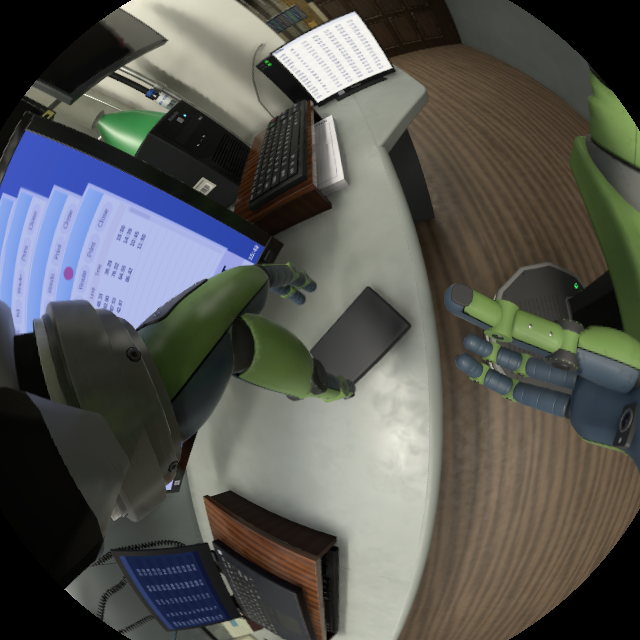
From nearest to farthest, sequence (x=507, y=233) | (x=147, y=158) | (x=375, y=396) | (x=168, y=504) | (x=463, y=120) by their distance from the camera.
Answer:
(x=375, y=396) → (x=147, y=158) → (x=168, y=504) → (x=507, y=233) → (x=463, y=120)

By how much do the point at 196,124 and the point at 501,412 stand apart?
5.451 feet

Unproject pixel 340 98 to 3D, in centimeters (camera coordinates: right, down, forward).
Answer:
(6.3, -68.0, 44.5)

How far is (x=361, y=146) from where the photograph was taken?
36.3 centimetres

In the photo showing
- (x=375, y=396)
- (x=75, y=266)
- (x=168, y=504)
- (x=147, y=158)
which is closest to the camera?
(x=75, y=266)

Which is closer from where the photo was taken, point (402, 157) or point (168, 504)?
point (168, 504)

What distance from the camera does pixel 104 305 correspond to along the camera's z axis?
0.144 metres

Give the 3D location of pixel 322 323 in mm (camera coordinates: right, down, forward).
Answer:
(4, 5, 334)

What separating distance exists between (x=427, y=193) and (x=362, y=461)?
124.8 cm

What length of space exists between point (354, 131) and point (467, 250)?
1007mm

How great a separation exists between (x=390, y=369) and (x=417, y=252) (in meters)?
0.161

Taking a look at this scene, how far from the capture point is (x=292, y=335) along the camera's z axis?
9.9 centimetres

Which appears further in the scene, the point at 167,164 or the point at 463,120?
the point at 463,120

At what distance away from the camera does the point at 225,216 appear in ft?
0.644

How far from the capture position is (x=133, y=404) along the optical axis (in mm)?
31

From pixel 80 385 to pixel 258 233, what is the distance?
0.237m

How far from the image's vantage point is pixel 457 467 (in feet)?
2.780

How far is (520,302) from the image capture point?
0.659 metres

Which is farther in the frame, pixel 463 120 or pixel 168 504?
pixel 463 120

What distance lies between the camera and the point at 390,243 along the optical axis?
296 mm

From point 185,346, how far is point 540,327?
0.142 m

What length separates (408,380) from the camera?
25.0 cm

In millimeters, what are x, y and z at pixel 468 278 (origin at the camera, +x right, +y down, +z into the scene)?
(811, -227, 1024)
